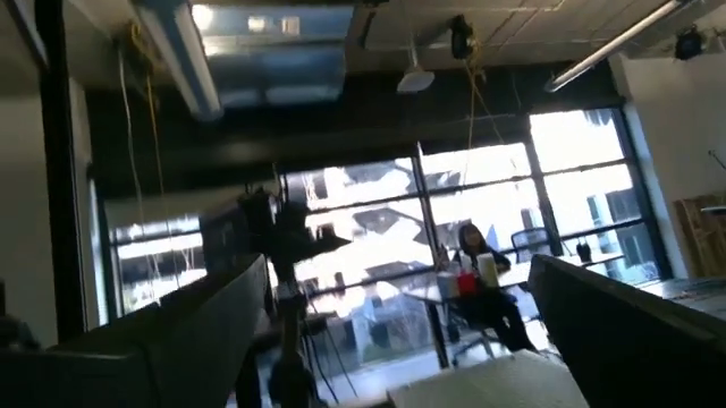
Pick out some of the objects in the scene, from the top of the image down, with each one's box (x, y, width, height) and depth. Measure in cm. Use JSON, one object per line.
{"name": "white ceiling lamp", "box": [544, 0, 151, 93], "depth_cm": 287.7}
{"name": "white ceiling lamp", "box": [134, 0, 89, 121], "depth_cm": 165.0}
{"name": "white ceiling lamp", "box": [397, 0, 37, 94], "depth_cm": 264.3}
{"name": "black spotlight", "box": [450, 15, 23, 45], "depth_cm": 337.3}
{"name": "black spotlight", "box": [675, 26, 29, 35], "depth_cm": 438.2}
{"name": "wooden pallet", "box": [675, 193, 51, 85], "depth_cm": 441.0}
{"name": "black office chair", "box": [512, 228, 40, 35], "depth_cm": 411.4}
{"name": "red cup", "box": [457, 273, 19, 22], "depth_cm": 245.1}

